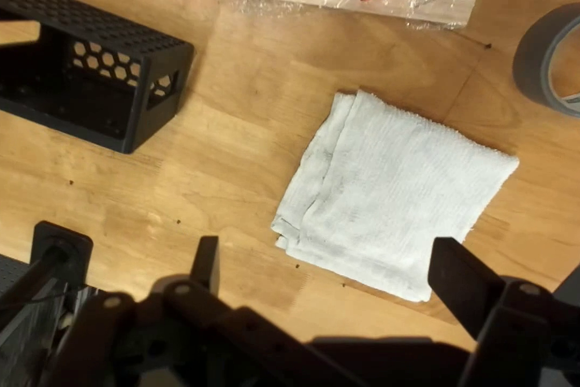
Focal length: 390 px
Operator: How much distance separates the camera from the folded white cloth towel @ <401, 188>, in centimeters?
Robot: 43.6cm from the camera.
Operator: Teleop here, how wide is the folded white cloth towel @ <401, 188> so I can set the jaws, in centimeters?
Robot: The folded white cloth towel @ <401, 188>: about 20.4cm.
